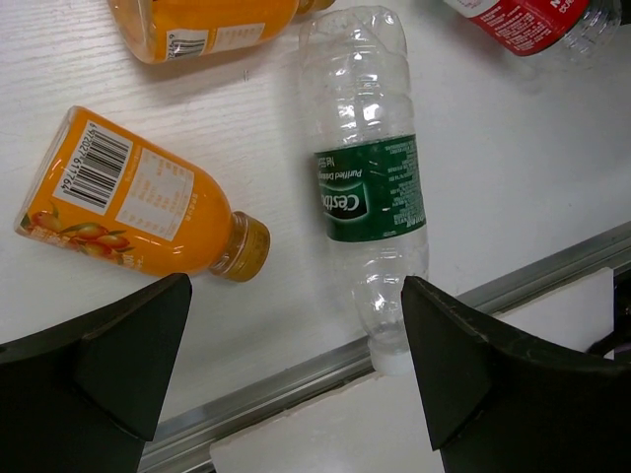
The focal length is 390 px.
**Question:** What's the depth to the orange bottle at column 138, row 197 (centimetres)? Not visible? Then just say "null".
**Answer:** Roughly 16.6 cm

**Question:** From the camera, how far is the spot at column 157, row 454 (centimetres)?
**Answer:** Roughly 26.8 cm

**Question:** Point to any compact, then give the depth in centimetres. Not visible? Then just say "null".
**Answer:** null

